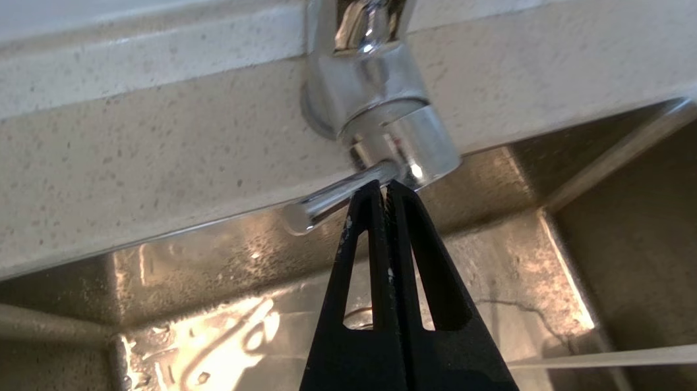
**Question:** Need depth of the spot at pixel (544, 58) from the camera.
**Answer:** 33.1 cm

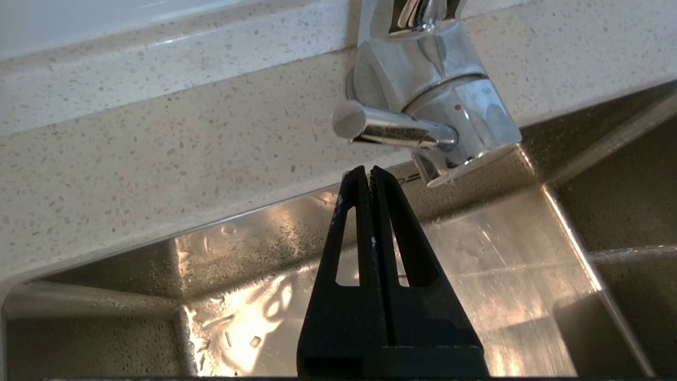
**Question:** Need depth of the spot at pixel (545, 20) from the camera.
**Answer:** 28.8 cm

